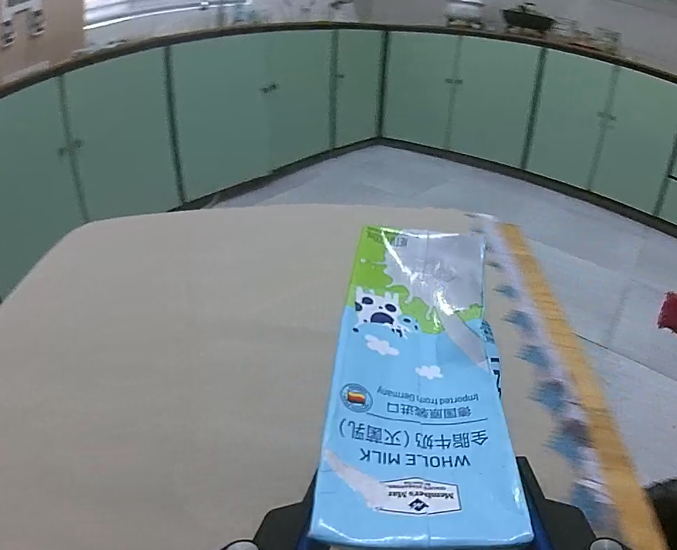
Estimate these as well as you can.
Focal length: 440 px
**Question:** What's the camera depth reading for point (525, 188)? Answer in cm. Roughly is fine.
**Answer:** Somewhere near 199 cm.

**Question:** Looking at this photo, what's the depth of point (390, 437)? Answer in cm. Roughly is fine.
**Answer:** Somewhere near 10 cm.

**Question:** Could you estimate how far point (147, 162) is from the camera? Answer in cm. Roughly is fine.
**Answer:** The camera is 156 cm from point (147, 162).

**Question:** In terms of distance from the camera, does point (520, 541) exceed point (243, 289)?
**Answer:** no

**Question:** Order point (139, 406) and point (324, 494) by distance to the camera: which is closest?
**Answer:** Point (324, 494) sits closer.

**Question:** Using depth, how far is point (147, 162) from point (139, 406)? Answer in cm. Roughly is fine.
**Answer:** Straight line: 155 cm.

